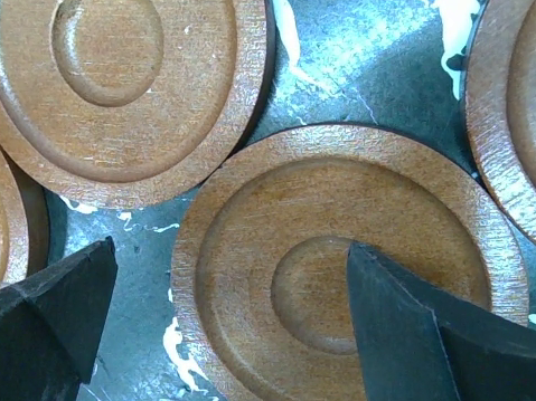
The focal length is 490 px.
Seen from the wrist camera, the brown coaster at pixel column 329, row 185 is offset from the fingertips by 31 mm right.
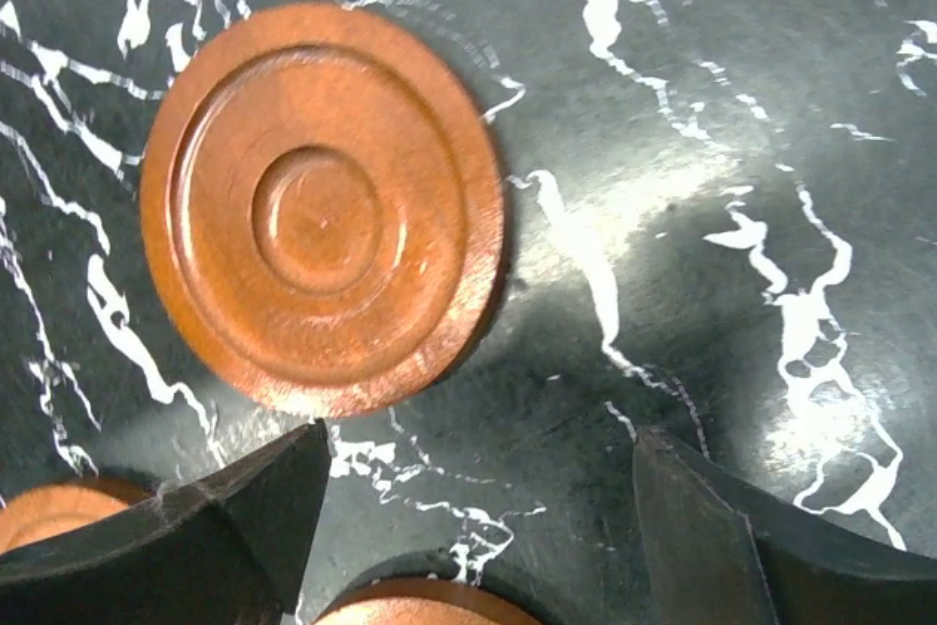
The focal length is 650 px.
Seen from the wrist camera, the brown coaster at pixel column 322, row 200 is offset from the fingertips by 43 mm left.
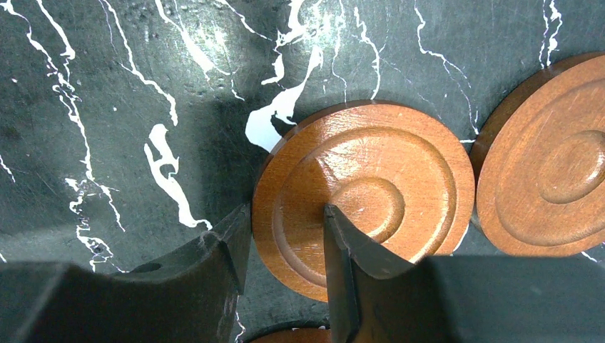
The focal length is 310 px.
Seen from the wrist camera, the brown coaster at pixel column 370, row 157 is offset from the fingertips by 38 mm right.
